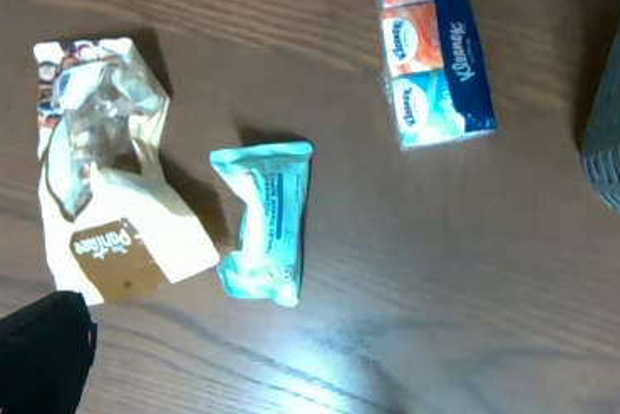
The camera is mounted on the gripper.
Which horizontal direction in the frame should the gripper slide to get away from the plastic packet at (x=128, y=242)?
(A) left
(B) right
(B)
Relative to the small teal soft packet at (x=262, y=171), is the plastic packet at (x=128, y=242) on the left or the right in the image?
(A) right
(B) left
(B)
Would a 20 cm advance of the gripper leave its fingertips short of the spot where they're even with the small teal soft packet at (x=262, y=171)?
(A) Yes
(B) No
(A)
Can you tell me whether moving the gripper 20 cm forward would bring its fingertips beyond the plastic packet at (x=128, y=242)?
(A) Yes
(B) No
(B)
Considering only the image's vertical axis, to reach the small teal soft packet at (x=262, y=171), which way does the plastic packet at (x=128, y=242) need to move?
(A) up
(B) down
(A)
